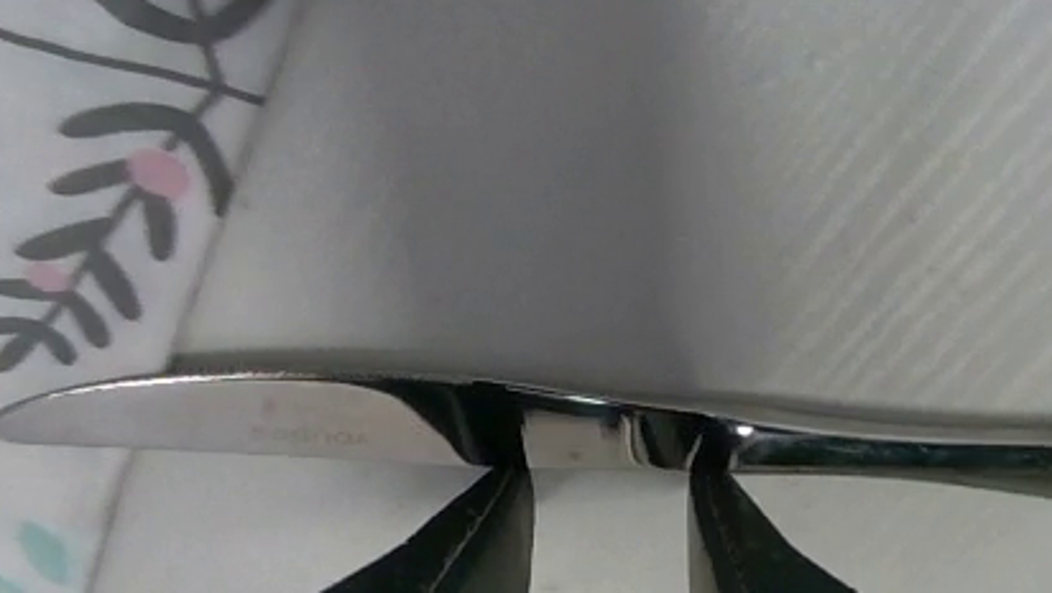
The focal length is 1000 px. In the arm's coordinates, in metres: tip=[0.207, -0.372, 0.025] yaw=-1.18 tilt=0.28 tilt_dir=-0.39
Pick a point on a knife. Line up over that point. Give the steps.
Knife: pixel (938, 448)
Going straight down, the gripper lands at: (608, 481)
Gap right in the image ≈ 0.050 m
Gap up in the image ≈ 0.001 m
Image right, in the arm's axes = (cos(yaw), sin(yaw)) = (cos(-1.18), sin(-1.18)) = (0.381, -0.925)
Image up, in the arm's axes = (-sin(yaw), cos(yaw)) = (0.925, 0.381)
Move = gap right × image right + gap up × image up = 0.050 × (0.381, -0.925) + 0.001 × (0.925, 0.381) = (0.020, -0.046) m
Target = tip + move = (0.207, -0.372) + (0.020, -0.046) = (0.227, -0.418) m
Length of the move = √(0.020² + (-0.046)²) = 0.050 m
Lined up before moving (within 0.02 m)? 0.050 ≥ 0.02, so no
